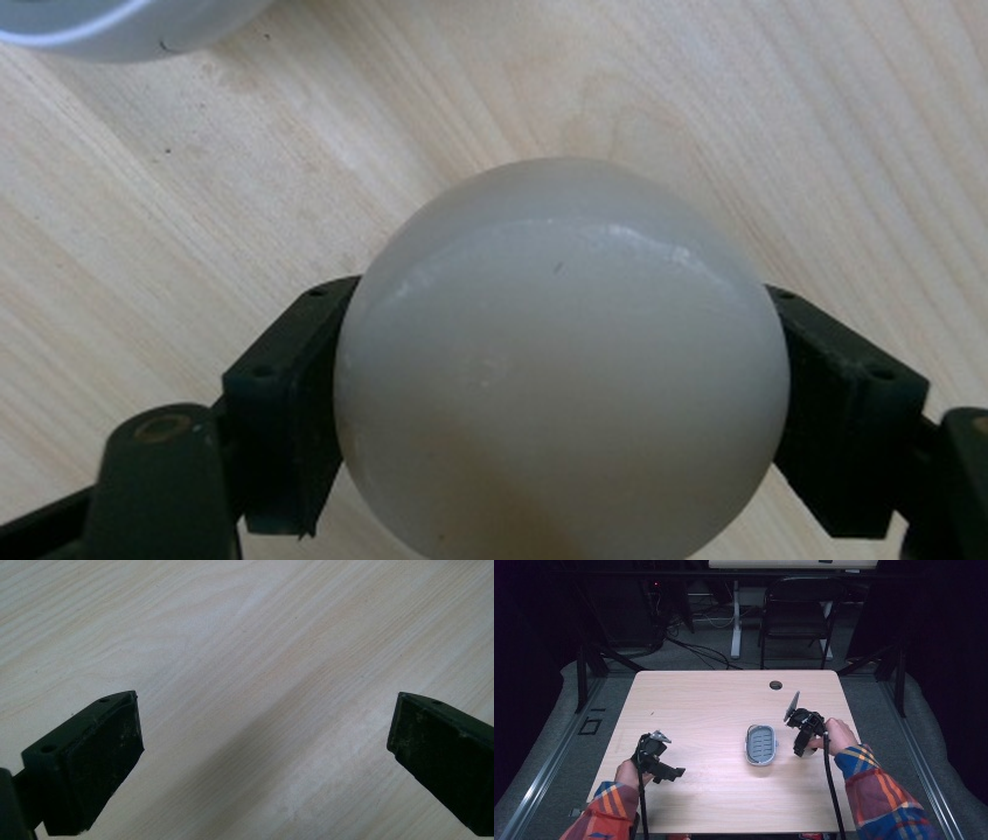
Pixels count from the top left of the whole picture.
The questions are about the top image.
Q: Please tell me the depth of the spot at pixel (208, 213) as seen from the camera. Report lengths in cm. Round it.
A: 15cm.
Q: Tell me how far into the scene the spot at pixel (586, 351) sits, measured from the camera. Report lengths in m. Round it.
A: 0.07m.
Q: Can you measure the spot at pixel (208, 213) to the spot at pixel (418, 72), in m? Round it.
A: 0.07m.
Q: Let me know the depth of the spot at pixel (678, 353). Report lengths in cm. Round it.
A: 7cm.
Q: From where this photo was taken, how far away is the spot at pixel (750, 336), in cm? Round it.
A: 7cm.
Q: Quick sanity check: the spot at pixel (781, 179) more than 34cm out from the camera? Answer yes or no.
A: No.
